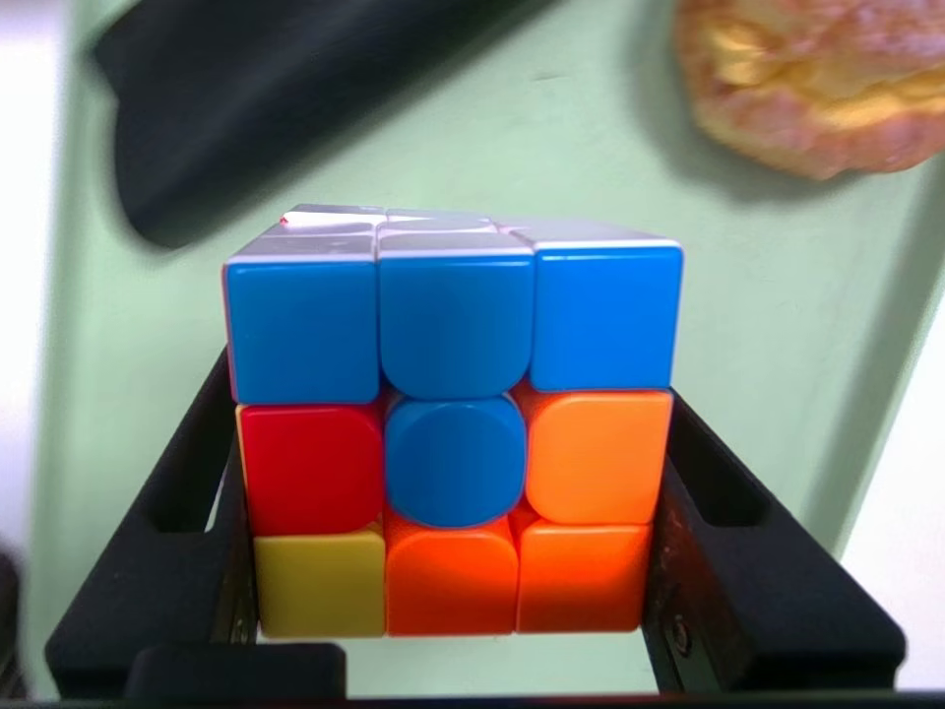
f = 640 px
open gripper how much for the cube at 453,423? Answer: Approx. 0.8 inches.
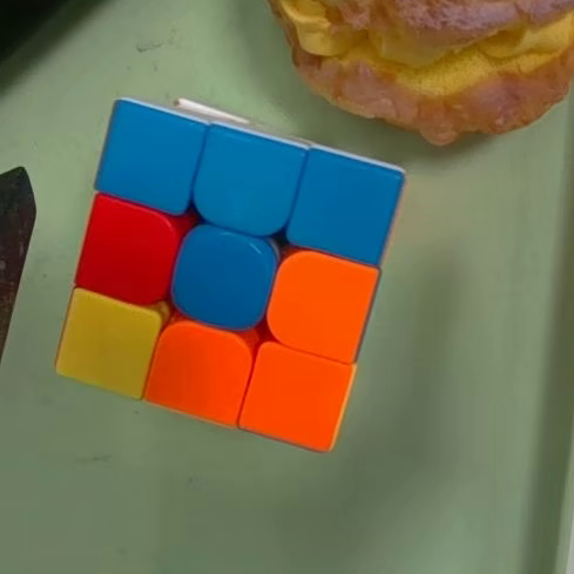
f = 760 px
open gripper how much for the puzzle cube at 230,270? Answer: Approx. 2.2 inches.
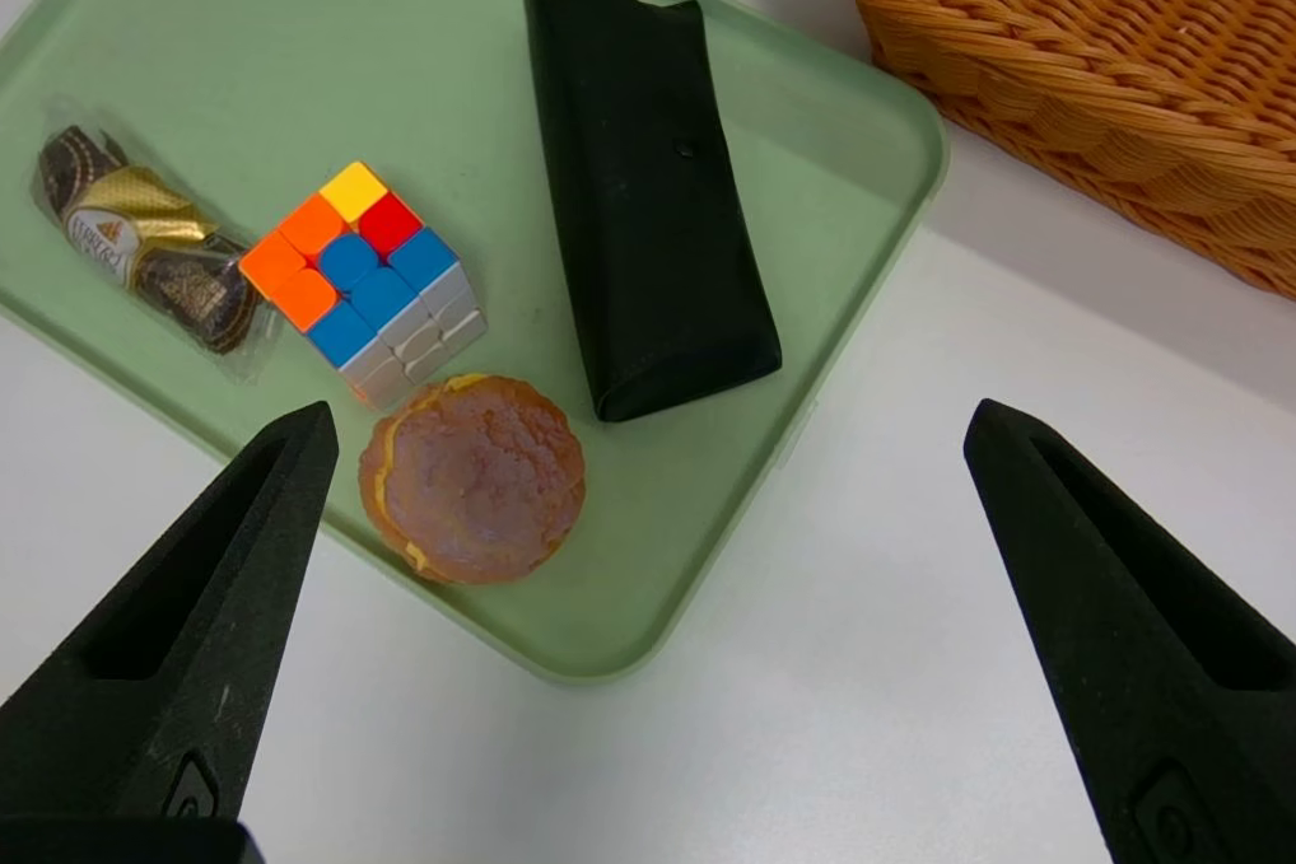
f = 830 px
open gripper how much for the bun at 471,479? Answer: Approx. 2.9 inches.
